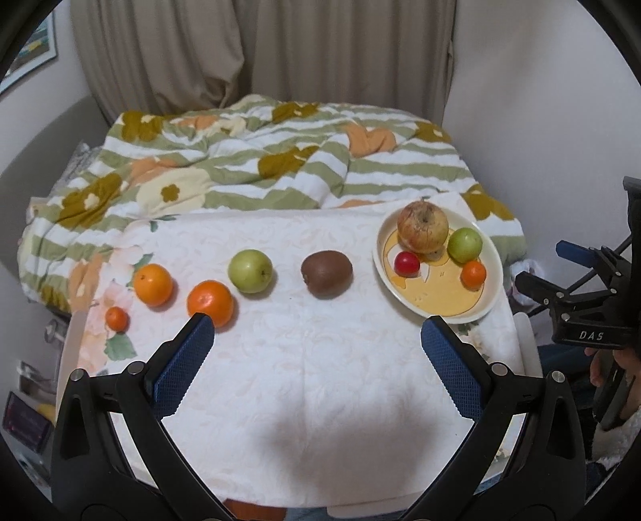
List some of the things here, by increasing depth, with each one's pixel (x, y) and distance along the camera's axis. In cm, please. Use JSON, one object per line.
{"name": "orange fruit", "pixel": [116, 318], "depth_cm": 24.3}
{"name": "orange fruit", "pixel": [212, 298], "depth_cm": 25.4}
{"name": "orange fruit", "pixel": [153, 285], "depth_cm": 26.2}
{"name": "green apple", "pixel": [250, 271], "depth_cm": 27.6}
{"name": "orange fruit", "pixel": [473, 274], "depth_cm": 28.1}
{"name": "brown kiwi", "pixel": [325, 273], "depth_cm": 28.4}
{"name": "brown onion", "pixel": [423, 227], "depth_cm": 29.6}
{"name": "green apple", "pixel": [464, 245], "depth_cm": 30.0}
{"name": "small red tomato", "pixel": [407, 264], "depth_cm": 30.1}
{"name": "striped floral blanket", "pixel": [257, 152], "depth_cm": 79.0}

